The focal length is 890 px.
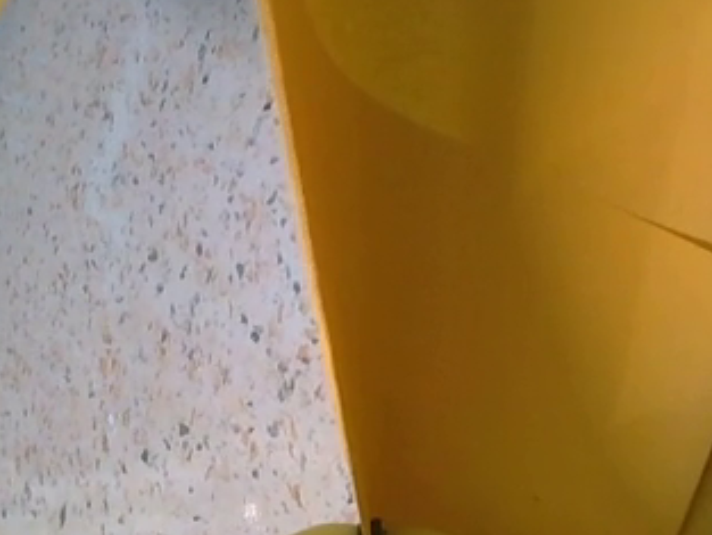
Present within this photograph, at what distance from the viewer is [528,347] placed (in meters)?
0.094

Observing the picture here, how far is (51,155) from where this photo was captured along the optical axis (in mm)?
243

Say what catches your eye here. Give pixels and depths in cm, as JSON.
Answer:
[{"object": "sheet", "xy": [585, 26], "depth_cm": 9.1}]

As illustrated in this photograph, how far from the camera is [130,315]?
0.189 meters

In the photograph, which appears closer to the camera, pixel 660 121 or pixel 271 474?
pixel 660 121

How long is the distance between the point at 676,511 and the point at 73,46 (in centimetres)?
20.3

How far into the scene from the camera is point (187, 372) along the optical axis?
0.164 m

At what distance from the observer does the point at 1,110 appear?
0.292 m

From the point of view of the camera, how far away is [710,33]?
3.17 inches

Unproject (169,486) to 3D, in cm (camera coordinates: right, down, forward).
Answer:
(-3.5, 4.0, 16.6)

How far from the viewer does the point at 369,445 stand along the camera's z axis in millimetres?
107

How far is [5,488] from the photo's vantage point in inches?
9.84

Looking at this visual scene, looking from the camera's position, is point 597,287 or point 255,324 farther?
point 255,324

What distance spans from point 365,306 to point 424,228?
13mm

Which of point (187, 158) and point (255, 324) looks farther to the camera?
point (187, 158)

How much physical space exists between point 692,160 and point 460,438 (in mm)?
39

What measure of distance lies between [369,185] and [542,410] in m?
0.035

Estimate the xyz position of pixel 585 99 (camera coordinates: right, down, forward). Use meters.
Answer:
(0.023, -0.017, 0.090)
